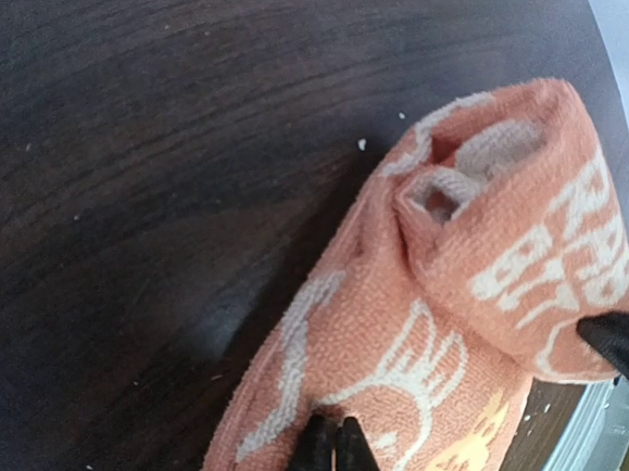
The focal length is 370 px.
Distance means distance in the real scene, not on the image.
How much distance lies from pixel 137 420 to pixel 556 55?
0.308 meters

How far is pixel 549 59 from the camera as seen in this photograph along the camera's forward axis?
0.193 meters

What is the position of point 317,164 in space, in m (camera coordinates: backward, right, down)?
(-0.100, 0.001, -0.020)

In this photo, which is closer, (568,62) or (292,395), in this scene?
(292,395)

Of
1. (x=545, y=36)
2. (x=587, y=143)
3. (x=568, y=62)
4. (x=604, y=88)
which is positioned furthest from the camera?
(x=604, y=88)

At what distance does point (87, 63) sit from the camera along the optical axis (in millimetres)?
68

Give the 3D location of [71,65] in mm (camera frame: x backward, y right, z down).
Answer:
(-66, -56, -39)

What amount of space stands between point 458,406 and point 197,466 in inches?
3.34

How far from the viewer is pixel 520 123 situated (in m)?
0.075

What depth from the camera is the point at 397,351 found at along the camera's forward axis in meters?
0.090

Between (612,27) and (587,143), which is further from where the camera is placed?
(612,27)

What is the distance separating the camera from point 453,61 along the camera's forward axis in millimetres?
134

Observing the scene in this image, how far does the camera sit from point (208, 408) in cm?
8.3

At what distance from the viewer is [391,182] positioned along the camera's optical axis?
93mm

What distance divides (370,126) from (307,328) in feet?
0.212

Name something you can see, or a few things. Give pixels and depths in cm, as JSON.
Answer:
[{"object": "orange cloth", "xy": [362, 365], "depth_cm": 8.5}]

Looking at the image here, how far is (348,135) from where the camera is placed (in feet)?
0.346
